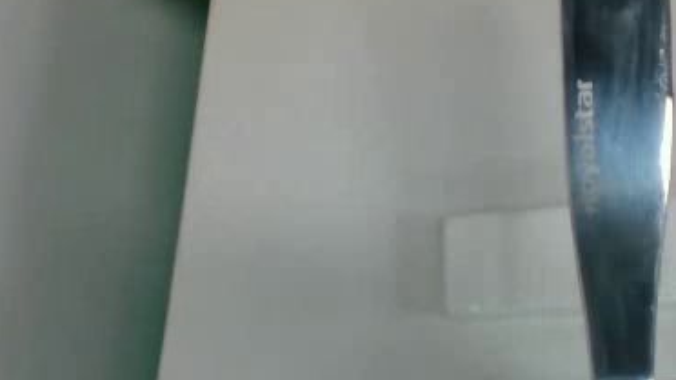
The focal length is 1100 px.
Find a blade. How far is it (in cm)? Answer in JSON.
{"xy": [618, 62], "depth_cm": 17.9}
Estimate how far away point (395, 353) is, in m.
0.350
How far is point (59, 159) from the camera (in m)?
0.523
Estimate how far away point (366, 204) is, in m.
0.356
